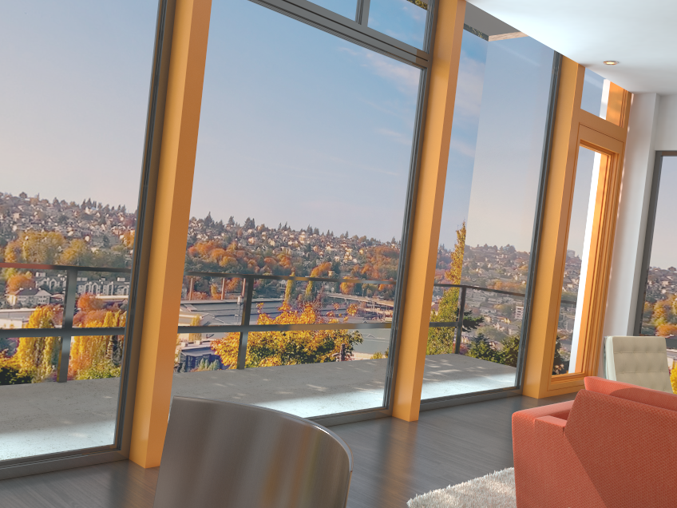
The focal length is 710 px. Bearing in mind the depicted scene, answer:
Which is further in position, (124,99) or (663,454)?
(124,99)

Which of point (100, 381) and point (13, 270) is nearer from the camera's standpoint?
point (13, 270)

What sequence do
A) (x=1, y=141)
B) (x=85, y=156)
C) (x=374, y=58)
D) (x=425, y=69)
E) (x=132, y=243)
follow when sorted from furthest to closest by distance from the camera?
(x=425, y=69) > (x=374, y=58) > (x=132, y=243) > (x=85, y=156) > (x=1, y=141)

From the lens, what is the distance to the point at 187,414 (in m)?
1.37

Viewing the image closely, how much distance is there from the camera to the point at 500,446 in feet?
16.0

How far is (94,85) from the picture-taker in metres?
3.48

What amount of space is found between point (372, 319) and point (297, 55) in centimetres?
194

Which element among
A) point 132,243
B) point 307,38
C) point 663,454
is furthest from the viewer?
point 307,38

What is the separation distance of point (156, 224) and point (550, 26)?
12.0 feet

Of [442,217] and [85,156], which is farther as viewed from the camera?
[442,217]

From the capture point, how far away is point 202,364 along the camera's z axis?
4105 mm

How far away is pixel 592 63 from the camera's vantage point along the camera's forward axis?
655 cm

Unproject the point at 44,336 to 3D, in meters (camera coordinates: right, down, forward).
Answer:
(-1.43, 0.40, 3.42)

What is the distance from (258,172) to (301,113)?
509mm

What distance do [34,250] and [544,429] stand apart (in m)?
2.45

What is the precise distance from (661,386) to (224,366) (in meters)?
3.16

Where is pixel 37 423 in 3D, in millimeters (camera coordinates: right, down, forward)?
(-1469, 827, 3430)

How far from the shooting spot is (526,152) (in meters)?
6.46

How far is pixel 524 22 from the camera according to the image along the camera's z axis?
5.62 metres

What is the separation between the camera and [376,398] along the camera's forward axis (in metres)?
5.27

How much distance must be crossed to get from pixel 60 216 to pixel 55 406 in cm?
94

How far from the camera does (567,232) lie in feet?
22.2

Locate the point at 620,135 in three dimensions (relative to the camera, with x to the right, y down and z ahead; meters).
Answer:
(2.94, -1.23, 7.41)
